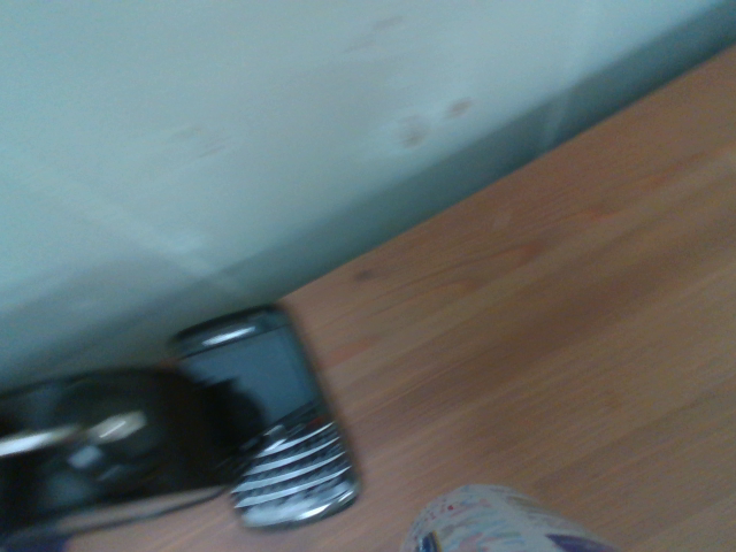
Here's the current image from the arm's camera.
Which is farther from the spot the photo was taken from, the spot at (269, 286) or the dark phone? spot at (269, 286)
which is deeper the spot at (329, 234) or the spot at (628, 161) spot at (329, 234)
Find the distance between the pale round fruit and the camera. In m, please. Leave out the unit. pale round fruit not visible
